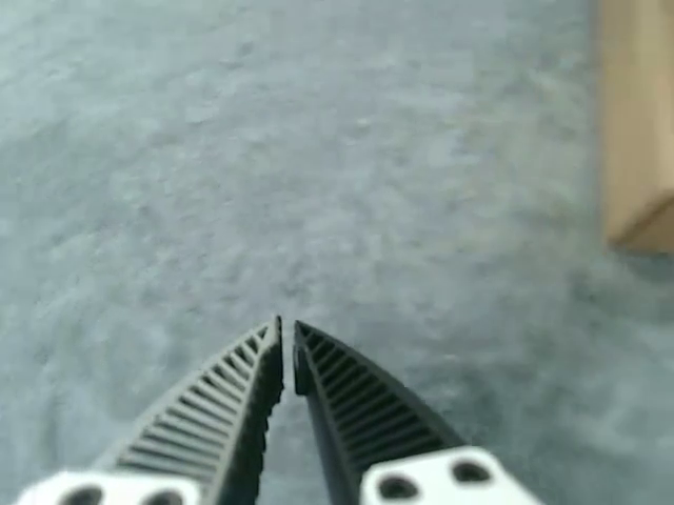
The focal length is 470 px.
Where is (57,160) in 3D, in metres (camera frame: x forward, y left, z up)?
(0.192, 0.112, 0.039)

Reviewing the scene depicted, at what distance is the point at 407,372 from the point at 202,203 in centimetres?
9.5

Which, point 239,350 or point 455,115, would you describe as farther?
point 455,115

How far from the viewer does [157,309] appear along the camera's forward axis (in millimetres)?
164

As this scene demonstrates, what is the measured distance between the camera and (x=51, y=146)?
195mm

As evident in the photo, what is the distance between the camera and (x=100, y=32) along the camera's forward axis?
21.6 centimetres

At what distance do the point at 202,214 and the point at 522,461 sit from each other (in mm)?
134

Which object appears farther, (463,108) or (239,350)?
(463,108)

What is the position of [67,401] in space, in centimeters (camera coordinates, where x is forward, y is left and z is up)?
(15.7, 8.8, -4.7)

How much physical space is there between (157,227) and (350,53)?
104 millimetres

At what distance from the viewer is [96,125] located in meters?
0.20

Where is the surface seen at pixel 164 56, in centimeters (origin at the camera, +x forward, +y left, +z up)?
(20.6, 7.4, 8.7)

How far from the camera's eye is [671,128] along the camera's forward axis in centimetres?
13.8

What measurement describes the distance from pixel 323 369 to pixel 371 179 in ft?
0.28

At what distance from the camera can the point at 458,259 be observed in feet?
0.53

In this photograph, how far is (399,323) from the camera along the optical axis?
0.511 ft

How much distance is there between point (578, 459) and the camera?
0.14m

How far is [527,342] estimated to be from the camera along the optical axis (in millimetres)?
150

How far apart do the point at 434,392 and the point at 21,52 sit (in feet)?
0.75

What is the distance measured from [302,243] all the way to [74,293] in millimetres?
83
